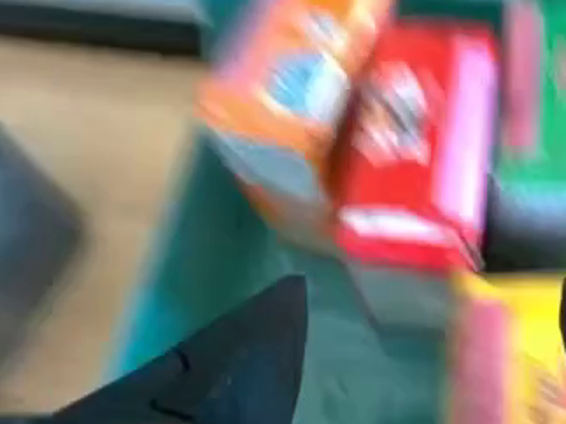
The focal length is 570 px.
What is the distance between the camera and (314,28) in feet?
0.574

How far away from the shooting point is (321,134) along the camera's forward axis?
169 millimetres

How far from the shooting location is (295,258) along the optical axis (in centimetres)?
27.9

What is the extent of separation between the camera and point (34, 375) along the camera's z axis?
0.292 meters

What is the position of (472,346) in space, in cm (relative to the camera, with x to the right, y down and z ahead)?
(4.9, 3.5, 14.0)

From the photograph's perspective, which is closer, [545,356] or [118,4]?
[545,356]

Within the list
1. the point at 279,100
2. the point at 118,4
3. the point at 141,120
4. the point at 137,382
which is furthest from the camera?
the point at 118,4

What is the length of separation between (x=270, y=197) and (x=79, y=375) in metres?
0.139

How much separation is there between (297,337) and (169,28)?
0.933 ft

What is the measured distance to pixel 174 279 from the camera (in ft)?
0.742

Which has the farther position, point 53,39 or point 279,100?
point 53,39

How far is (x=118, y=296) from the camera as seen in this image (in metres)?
0.298

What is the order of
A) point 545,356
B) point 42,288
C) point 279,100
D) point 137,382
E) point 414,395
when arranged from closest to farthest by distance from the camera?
point 137,382 < point 545,356 < point 279,100 < point 414,395 < point 42,288

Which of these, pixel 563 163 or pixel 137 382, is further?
pixel 563 163

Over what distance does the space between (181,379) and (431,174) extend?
9.9 cm

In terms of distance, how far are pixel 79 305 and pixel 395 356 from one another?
15.7 cm

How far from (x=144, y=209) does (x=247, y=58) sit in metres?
0.155

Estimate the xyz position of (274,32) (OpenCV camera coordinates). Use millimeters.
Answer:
(-2, -56, 178)

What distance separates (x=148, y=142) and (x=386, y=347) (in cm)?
17.2

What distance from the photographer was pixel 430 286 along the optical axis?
7.05 inches

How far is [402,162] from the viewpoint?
5.96 inches

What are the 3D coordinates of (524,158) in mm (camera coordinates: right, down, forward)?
(65, -15, 145)

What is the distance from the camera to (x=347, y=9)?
0.177 metres
